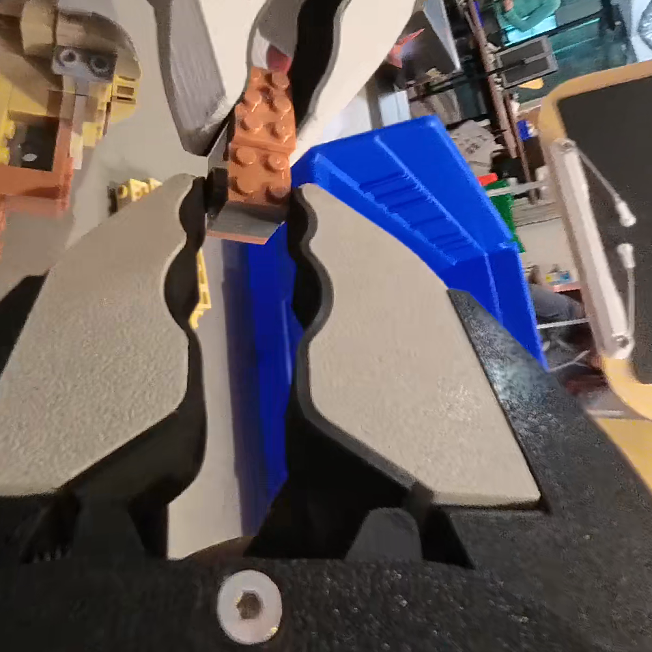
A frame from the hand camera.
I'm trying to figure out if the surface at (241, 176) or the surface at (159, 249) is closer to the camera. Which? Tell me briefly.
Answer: the surface at (159, 249)
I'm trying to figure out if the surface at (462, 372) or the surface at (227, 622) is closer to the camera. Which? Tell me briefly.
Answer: the surface at (227, 622)
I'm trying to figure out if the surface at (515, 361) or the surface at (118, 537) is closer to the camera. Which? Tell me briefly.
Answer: the surface at (118, 537)
